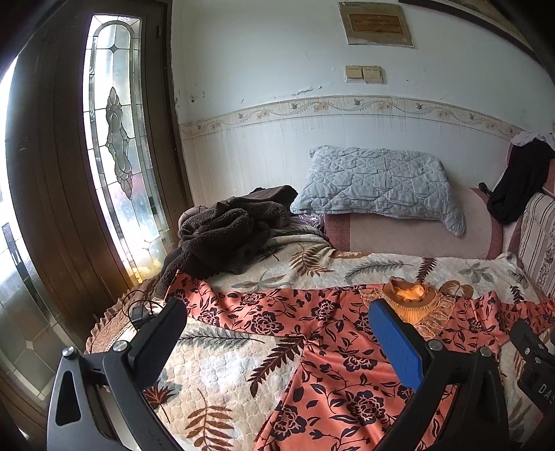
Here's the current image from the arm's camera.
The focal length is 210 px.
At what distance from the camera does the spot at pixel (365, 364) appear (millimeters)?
331 mm
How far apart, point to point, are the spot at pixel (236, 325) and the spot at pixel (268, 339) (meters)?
0.082 m
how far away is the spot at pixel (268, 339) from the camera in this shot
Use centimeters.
42.6 cm
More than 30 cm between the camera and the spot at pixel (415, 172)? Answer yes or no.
yes
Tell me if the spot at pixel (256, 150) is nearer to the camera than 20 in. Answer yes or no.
no
